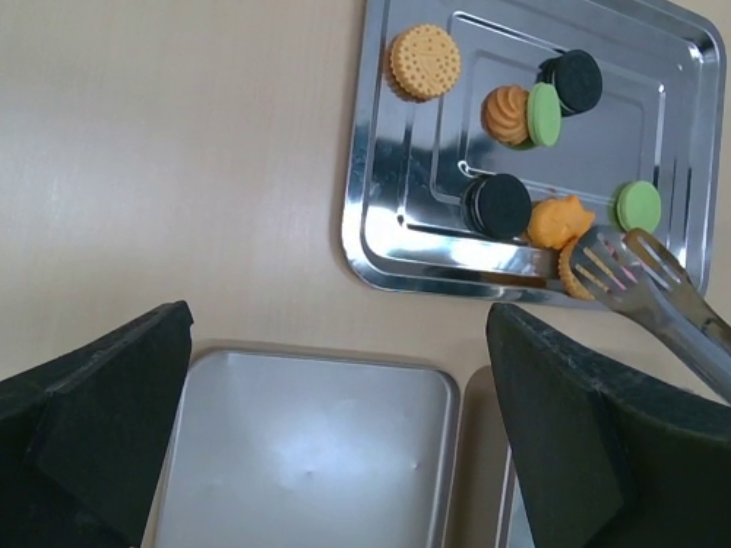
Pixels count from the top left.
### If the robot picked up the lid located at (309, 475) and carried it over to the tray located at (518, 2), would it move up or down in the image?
Up

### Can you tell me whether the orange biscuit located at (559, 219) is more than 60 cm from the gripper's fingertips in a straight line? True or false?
False

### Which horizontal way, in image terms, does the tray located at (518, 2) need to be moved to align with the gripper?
Left

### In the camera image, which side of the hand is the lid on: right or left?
Left

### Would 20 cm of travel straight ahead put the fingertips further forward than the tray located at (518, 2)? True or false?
False

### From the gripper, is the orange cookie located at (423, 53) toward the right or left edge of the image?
Right

